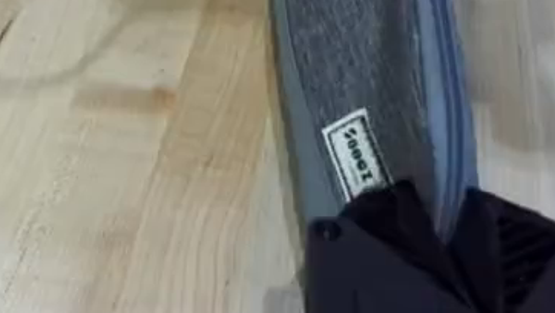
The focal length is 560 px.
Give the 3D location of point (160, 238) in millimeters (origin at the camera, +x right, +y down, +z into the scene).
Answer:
(-50, 35, 239)

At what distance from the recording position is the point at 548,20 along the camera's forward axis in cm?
33.7

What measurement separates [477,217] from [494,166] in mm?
123

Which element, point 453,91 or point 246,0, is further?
point 246,0

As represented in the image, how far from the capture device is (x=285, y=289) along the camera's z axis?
234 mm

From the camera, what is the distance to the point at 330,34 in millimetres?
214

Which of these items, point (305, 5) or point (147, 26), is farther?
point (147, 26)

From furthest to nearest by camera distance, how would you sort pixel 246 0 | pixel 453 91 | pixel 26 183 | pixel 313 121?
1. pixel 246 0
2. pixel 26 183
3. pixel 313 121
4. pixel 453 91

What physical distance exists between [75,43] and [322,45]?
137 millimetres

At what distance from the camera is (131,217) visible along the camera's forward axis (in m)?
0.24

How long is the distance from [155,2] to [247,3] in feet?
0.16

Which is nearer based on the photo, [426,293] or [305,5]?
[426,293]

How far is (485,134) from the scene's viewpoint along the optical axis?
0.945 feet

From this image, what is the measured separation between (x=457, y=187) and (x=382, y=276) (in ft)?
0.15

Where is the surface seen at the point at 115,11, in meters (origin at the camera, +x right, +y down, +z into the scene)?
(-0.085, -0.076, 0.297)

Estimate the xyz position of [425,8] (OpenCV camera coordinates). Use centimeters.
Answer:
(4.9, -4.9, 18.3)

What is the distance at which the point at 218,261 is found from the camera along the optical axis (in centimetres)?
23.7

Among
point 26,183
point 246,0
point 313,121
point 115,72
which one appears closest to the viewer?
point 313,121

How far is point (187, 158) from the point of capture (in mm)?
259

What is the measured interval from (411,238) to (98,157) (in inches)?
5.98

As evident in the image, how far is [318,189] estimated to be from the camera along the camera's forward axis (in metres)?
0.21

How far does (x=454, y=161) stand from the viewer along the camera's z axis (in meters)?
0.17

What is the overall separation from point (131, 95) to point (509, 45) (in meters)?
0.21
